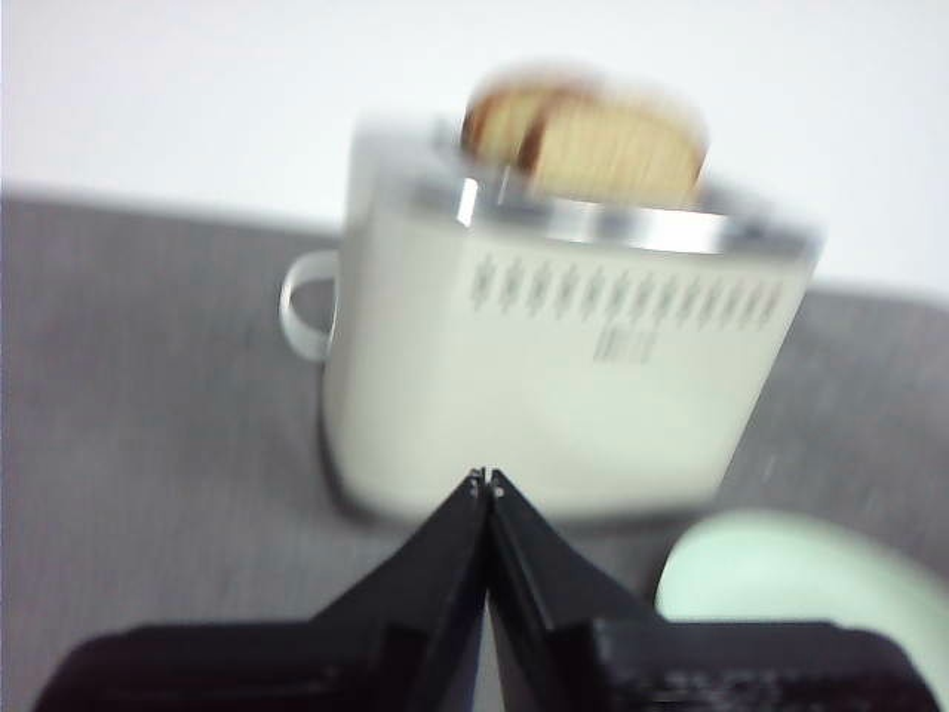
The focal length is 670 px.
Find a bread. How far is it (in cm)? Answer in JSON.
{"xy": [593, 141], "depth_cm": 33.2}
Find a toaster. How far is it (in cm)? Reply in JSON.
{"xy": [564, 356], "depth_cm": 32.5}
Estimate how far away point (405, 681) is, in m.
0.063
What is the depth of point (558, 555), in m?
0.095
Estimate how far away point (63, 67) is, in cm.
64.7
